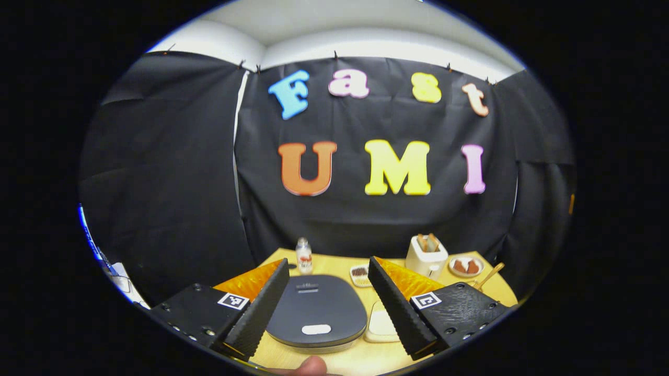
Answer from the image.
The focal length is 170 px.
From where the camera is, is pixel (x=468, y=144) the more distant one compared to the bottle at (x=303, y=256)? Write 1 for yes and 0 for no. 1
Which is closest to the camera between pixel (x=372, y=237) and pixel (x=241, y=241)? pixel (x=372, y=237)
how far away is pixel (x=418, y=165) from the camera in this shot
(Unit: centimeters) approximately 71.7 centimeters
If I drew a straight line from the bottle at (x=303, y=256) to pixel (x=378, y=152), how long would it be (centimeters)? approximately 59.3 centimeters
Pixel (x=378, y=152) or pixel (x=245, y=288), which one's closer? pixel (x=245, y=288)
